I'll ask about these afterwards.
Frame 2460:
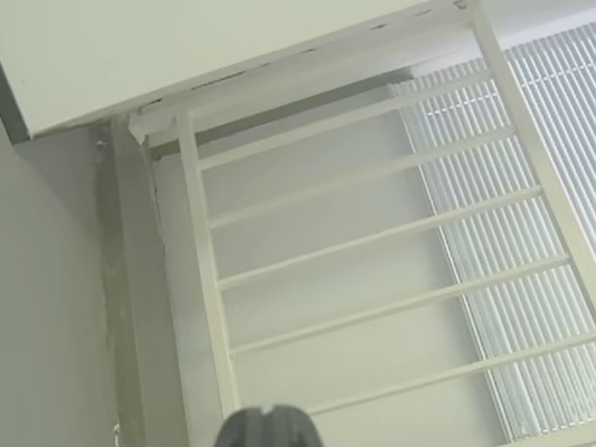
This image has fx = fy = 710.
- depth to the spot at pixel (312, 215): 1.60 m
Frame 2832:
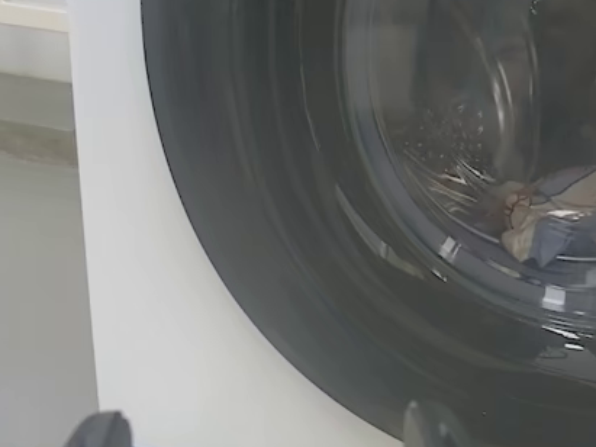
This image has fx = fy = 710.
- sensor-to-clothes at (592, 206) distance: 0.39 m
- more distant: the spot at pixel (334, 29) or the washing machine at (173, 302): The washing machine at (173, 302)
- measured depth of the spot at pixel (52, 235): 1.11 m
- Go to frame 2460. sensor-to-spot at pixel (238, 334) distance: 1.51 m
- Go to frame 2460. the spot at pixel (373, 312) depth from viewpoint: 1.44 m
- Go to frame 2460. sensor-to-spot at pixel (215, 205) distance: 1.68 m
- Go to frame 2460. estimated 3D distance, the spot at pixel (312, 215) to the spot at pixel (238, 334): 0.31 m
